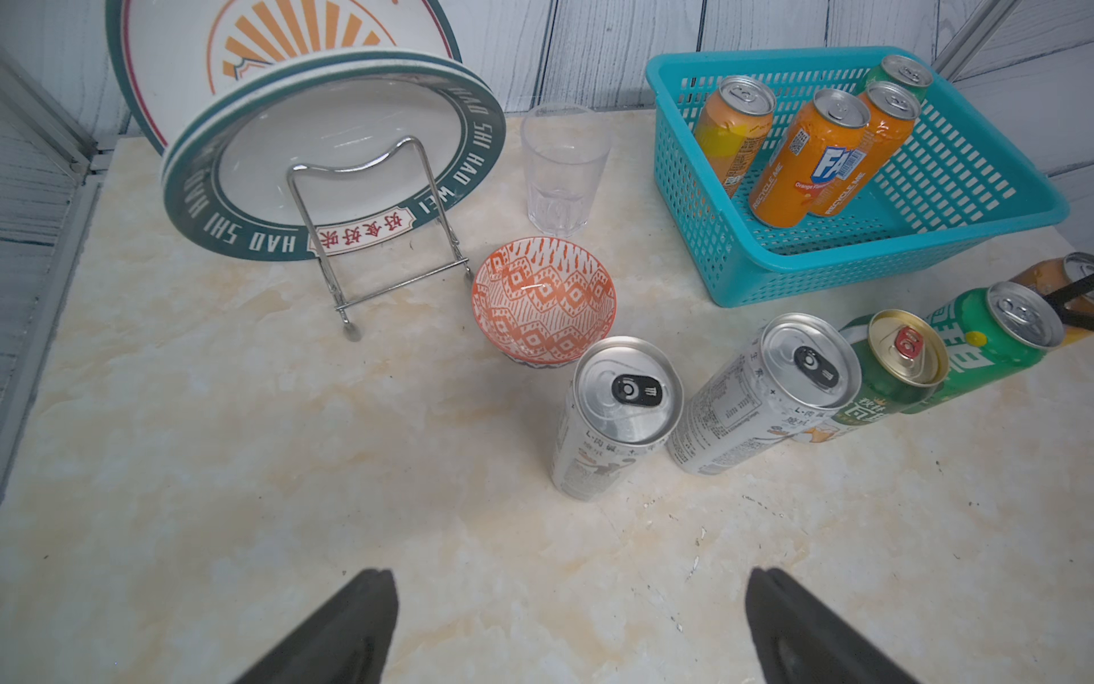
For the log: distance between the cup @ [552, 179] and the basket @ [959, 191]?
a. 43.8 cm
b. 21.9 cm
a
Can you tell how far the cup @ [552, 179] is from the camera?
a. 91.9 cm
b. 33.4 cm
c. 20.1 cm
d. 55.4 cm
b
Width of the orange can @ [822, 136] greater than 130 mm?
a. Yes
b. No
b
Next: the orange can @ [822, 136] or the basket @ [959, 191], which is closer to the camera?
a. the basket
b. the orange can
b
